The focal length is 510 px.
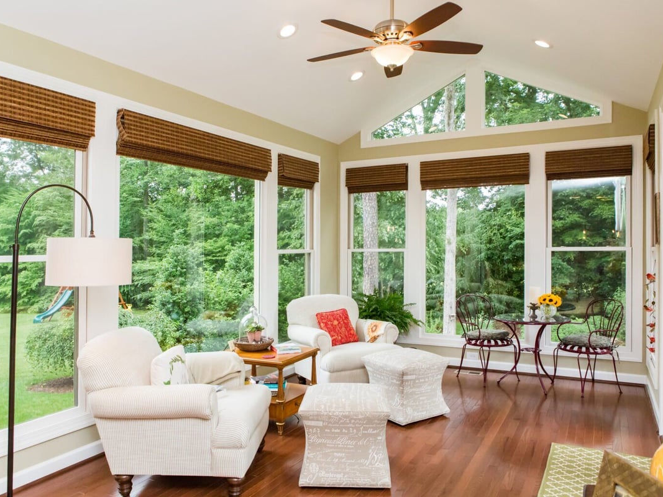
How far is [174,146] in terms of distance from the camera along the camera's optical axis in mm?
3931

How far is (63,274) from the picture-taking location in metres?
2.51

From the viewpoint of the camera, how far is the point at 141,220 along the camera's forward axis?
3.77 meters

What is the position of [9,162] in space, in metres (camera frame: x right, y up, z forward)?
(-1.87, 0.50, 2.96)

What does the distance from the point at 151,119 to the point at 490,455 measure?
3.33 metres

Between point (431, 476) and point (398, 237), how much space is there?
11.1ft

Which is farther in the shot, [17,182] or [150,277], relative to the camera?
[150,277]

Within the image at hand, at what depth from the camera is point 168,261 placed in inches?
158

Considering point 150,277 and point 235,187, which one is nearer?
point 150,277

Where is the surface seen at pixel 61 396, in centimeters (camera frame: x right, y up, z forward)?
(-172, -94, 324)

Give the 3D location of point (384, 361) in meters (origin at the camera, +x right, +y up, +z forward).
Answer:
(0.43, -0.90, 4.05)

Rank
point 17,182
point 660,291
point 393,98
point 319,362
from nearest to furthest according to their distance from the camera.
1. point 17,182
2. point 660,291
3. point 319,362
4. point 393,98

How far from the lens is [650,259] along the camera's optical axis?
4.55 meters

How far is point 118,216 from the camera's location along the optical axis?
3534mm

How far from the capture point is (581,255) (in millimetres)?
5137

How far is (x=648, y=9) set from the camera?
3.08 meters

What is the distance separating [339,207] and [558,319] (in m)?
2.83

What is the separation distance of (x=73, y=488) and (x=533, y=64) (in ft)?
16.6

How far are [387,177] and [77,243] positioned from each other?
402cm

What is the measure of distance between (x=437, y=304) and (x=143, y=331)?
353 centimetres

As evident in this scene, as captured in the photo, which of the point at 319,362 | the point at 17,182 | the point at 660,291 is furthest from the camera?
the point at 319,362

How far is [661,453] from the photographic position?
1367 millimetres

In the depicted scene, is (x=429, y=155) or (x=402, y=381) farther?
(x=429, y=155)
